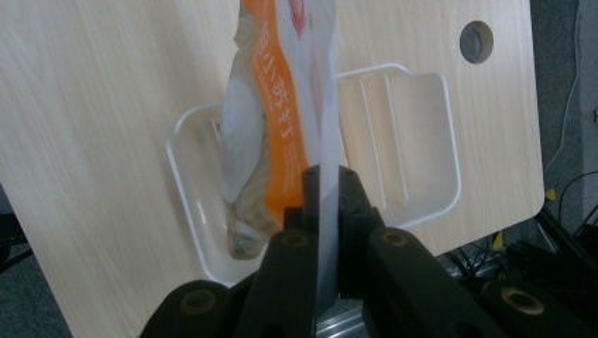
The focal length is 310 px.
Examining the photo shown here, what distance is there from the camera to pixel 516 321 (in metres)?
0.050

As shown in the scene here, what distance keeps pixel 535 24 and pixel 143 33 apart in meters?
1.294

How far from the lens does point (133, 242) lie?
11.91 inches

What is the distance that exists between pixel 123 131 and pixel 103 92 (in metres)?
0.039

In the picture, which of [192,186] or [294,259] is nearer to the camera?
[294,259]

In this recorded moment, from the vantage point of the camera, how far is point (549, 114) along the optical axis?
112.7 cm

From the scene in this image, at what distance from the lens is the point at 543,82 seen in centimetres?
110.1

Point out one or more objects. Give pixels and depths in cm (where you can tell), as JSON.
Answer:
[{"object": "pouch", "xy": [279, 127]}, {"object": "tray", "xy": [416, 133], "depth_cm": 30.1}]

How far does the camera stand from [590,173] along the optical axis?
1208 millimetres

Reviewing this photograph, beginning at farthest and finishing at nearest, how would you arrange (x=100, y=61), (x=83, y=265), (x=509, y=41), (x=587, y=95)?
(x=587, y=95) > (x=509, y=41) > (x=83, y=265) > (x=100, y=61)

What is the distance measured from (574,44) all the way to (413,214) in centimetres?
131.1

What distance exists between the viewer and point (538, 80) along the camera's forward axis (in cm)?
109.2

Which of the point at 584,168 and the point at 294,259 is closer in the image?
the point at 294,259

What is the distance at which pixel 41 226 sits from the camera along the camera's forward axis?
0.281 m

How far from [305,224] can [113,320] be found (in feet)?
1.067

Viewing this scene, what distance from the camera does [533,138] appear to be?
401 millimetres

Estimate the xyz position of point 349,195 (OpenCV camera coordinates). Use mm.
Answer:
(15, 8, 90)

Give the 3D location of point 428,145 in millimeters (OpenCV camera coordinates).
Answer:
(124, -22, 293)
